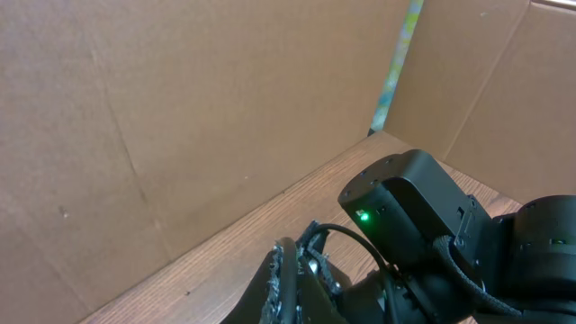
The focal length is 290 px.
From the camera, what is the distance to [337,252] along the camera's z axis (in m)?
0.62

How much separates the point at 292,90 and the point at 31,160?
0.42 metres

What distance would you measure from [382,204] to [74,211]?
41.4 centimetres

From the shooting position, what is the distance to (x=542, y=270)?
0.15 m

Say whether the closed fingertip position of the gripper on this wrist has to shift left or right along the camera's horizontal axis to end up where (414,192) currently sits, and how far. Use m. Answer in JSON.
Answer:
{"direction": "right", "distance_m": 0.078}

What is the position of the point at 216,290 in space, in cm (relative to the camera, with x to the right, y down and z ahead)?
(-13.7, 24.0, 54.9)

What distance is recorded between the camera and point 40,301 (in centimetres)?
43.0

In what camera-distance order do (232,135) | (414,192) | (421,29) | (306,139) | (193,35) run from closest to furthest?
(414,192), (193,35), (232,135), (306,139), (421,29)

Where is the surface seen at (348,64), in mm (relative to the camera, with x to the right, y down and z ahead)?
(137, -225, 668)

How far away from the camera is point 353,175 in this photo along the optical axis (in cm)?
80.5

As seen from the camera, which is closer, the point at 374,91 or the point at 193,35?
the point at 193,35

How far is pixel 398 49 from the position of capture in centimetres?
79.8

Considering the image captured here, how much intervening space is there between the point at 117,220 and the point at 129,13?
0.983 feet

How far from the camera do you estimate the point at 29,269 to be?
394 mm

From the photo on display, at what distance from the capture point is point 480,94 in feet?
2.37

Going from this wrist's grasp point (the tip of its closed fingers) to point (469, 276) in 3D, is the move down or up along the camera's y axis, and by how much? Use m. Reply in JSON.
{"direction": "down", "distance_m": 0.035}

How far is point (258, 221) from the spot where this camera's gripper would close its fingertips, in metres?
0.59

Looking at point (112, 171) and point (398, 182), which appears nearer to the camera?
point (398, 182)

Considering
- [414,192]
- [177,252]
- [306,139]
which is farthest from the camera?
[306,139]

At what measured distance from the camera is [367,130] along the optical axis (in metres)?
0.92

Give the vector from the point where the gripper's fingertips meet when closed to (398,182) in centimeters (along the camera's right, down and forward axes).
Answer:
(7.0, -2.2, 8.8)

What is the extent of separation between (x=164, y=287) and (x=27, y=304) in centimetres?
19.4

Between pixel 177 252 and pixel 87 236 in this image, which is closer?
pixel 87 236

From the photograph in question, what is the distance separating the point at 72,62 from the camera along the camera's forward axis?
0.31 metres

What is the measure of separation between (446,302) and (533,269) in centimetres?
5.7

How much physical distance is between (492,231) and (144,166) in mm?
432

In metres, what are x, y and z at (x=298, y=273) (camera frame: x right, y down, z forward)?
(0.002, 0.029, 0.077)
